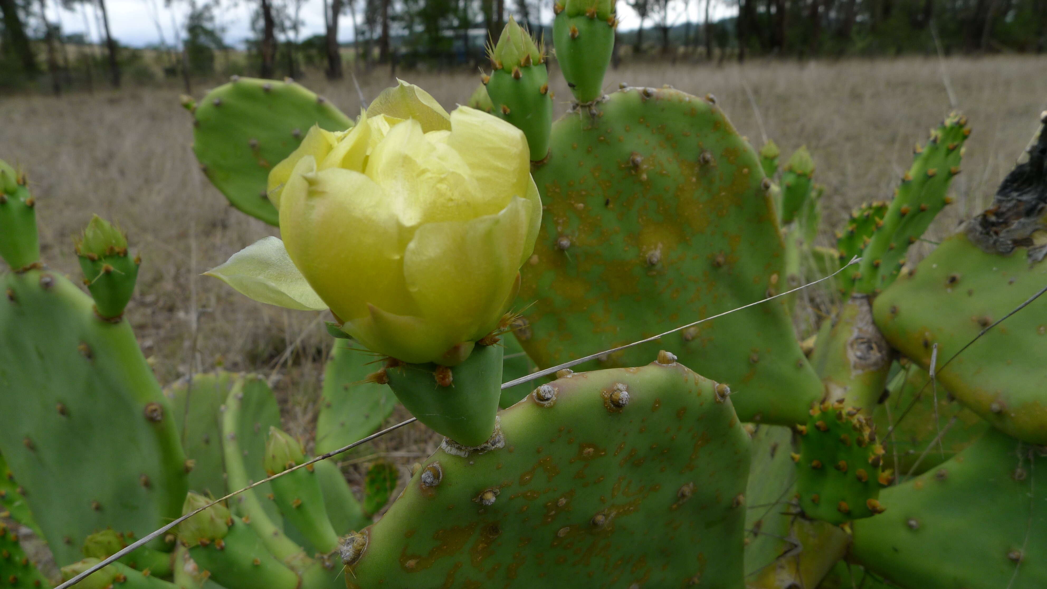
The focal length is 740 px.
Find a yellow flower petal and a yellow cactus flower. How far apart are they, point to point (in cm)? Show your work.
Yellow flower petal: at (344, 240), depth ≈ 17.3 cm
Yellow cactus flower: at (405, 224), depth ≈ 17.4 cm
Difference in the image plane ≈ 1.5 cm
Depth difference = 17.4 - 17.3 = 0.1 cm
Distance = √(difference in the image plane² + depth difference²) = √(1.5² + 0.1²) = 1.5 cm
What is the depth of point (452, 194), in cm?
17.8
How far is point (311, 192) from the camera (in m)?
0.171
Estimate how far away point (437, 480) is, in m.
0.260
